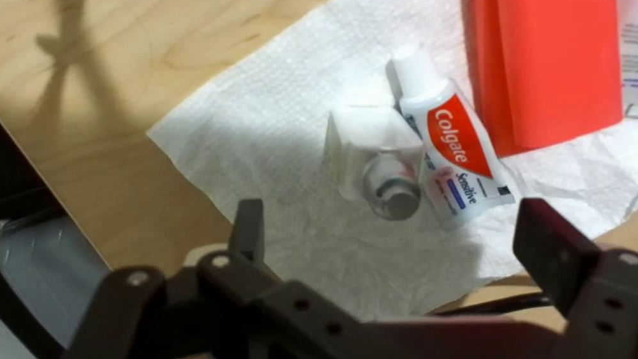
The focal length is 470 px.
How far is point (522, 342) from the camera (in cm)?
9.1
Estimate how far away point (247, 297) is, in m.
0.098
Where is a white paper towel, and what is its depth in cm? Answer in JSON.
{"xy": [240, 136], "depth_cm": 22.1}
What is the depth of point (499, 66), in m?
0.191
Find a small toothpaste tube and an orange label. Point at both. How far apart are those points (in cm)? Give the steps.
Small toothpaste tube: at (462, 179), depth ≈ 23.1 cm
Orange label: at (453, 136), depth ≈ 20.9 cm
Difference in the image plane ≈ 2.3 cm
Depth difference = 23.1 - 20.9 = 2.2 cm
Total distance = sqrt(difference in the image plane^2 + depth difference^2) = sqrt(2.3^2 + 2.2^2) = 3.2 cm
